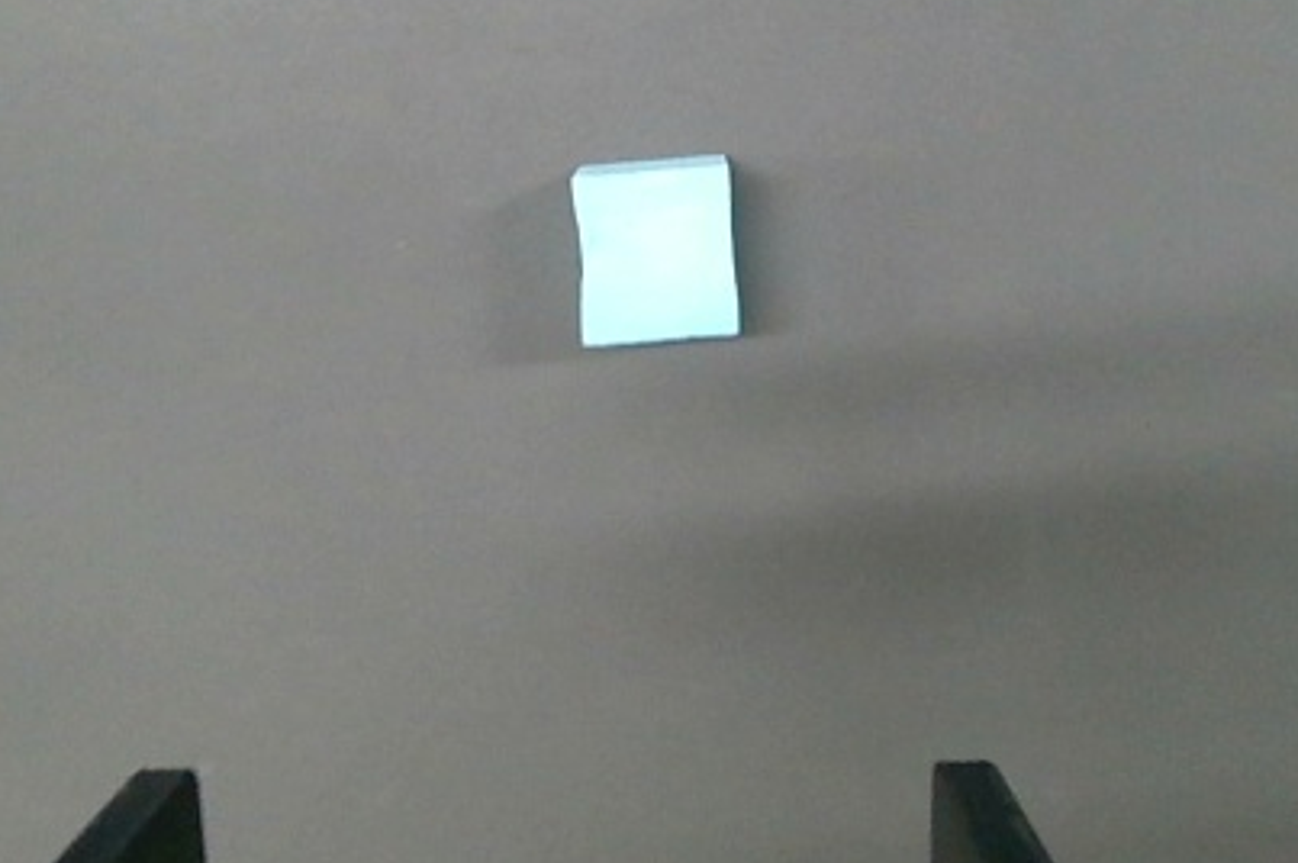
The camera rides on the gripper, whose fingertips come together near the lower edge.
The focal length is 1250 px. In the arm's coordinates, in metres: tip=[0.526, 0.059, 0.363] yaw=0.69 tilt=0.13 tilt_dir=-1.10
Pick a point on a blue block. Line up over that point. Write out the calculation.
Blue block: at (652, 217)
Spot straight below the gripper: (649, 344)
Gap right in the image ≈ 0.003 m
Gap up in the image ≈ 0.056 m
Image right, in the arm's axes = (cos(yaw), sin(yaw)) = (cos(0.69), sin(0.69)) = (0.771, 0.637)
Image up, in the arm's axes = (-sin(yaw), cos(yaw)) = (-0.637, 0.771)
Move = gap right × image right + gap up × image up = 0.003 × (0.771, 0.637) + 0.056 × (-0.637, 0.771) = (-0.033, 0.045) m
Target = tip + move = (0.526, 0.059) + (-0.033, 0.045) = (0.493, 0.104) m
Length of the move = √((-0.033)² + 0.045²) = 0.056 m
Lined up before the move (within 0.02 m)? 0.056 ≥ 0.02, so no
